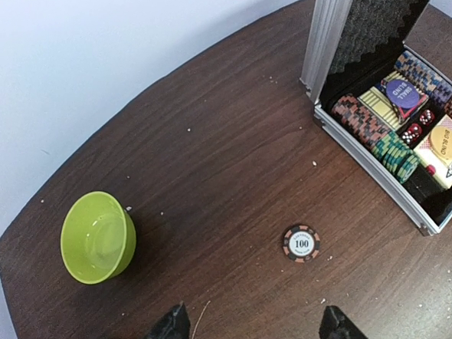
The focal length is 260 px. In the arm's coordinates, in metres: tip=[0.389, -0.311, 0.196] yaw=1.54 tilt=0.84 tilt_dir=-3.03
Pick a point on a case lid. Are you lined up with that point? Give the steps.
Case lid: at (383, 25)
Going straight down, the gripper lands at: (280, 300)
Gap right in the image ≈ 0.151 m
Gap up in the image ≈ 0.295 m
Image right, in the arm's axes = (cos(yaw), sin(yaw)) = (cos(1.54), sin(1.54)) = (0.031, 1.000)
Image up, in the arm's axes = (-sin(yaw), cos(yaw)) = (-1.000, 0.031)
Move = gap right * image right + gap up * image up = 0.151 * (0.031, 1.000) + 0.295 * (-1.000, 0.031) = (-0.290, 0.160) m
Target = tip + move = (0.389, -0.311) + (-0.290, 0.160) = (0.099, -0.151) m
Length of the move = sqrt((-0.290)^2 + 0.160^2) = 0.331 m
Lined up (within 0.02 m)? 0.331 >= 0.02, so no
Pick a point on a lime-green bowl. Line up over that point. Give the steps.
Lime-green bowl: at (98, 236)
Going straight down, the gripper lands at: (280, 300)
Gap right in the image ≈ -0.240 m
Gap up in the image ≈ 0.066 m
Image right, in the arm's axes = (cos(yaw), sin(yaw)) = (cos(1.54), sin(1.54)) = (0.031, 1.000)
Image up, in the arm's axes = (-sin(yaw), cos(yaw)) = (-1.000, 0.031)
Move = gap right * image right + gap up * image up = -0.240 * (0.031, 1.000) + 0.066 * (-1.000, 0.031) = (-0.073, -0.238) m
Target = tip + move = (0.389, -0.311) + (-0.073, -0.238) = (0.316, -0.549) m
Length of the move = sqrt((-0.073)^2 + (-0.238)^2) = 0.249 m
Lined up to begin with (within 0.02 m)? 0.249 >= 0.02, so no
